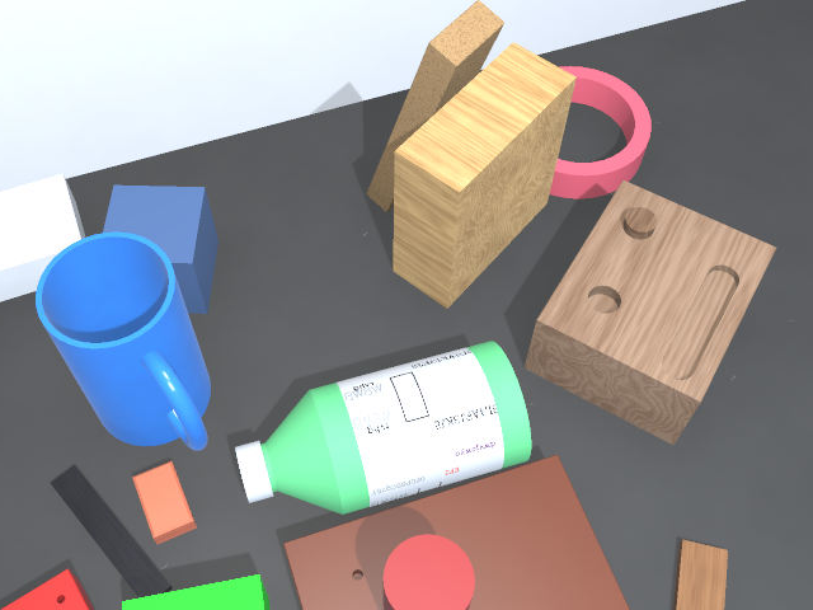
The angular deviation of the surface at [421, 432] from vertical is 61 deg.
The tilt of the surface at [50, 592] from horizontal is 1 deg.
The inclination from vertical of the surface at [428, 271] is 0 deg.
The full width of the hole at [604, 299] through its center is 18 millimetres.
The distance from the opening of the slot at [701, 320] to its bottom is 5 millimetres.
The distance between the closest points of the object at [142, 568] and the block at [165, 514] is 8 millimetres.
